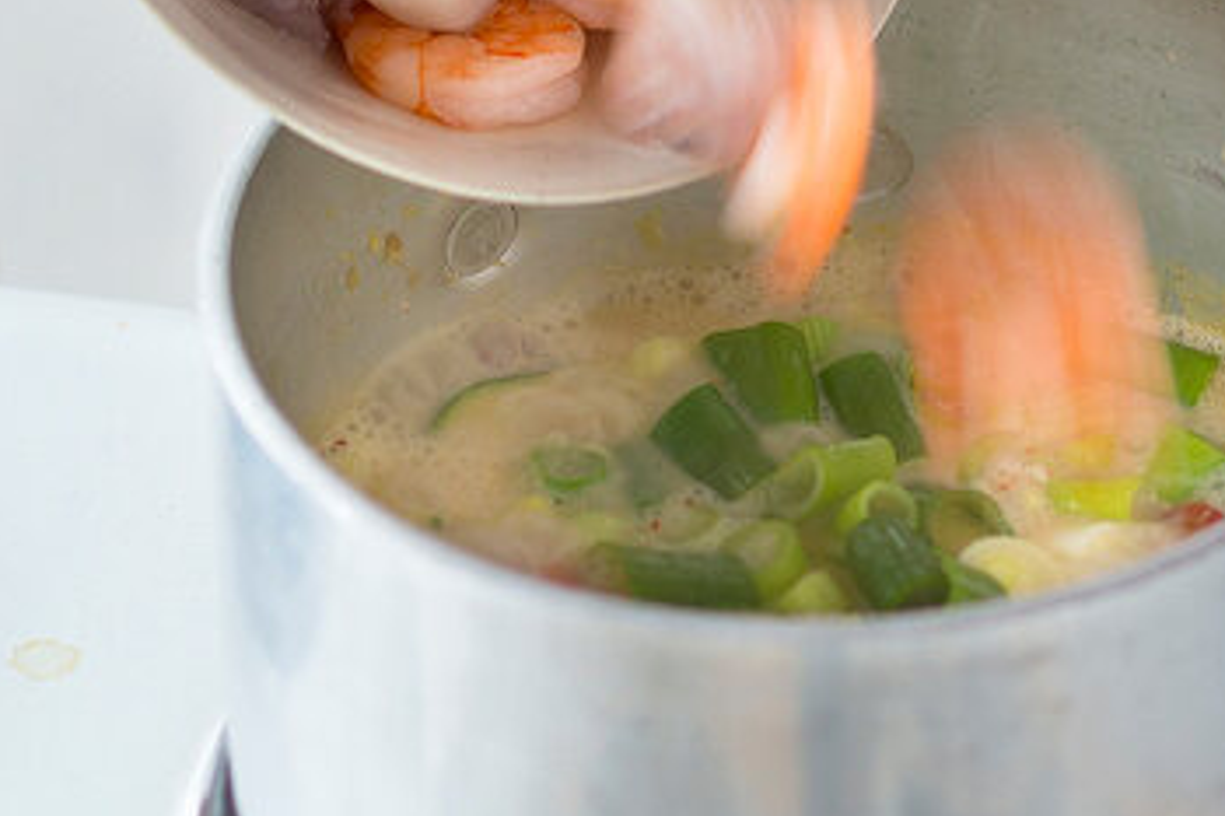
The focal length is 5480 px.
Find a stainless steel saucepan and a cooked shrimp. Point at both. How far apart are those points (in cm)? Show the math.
Stainless steel saucepan: pixel (855, 758), depth ≈ 72.6 cm
Cooked shrimp: pixel (1030, 302), depth ≈ 93.6 cm
Difference in the image plane ≈ 5.3 cm
Depth difference = 93.6 - 72.6 = 21.0 cm
Total distance = sqrt(difference in the image plane^2 + depth difference^2) = sqrt(5.3^2 + 21.0^2) = 21.7 cm
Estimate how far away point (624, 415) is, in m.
0.911
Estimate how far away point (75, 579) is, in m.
0.899
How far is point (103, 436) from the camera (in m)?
0.933
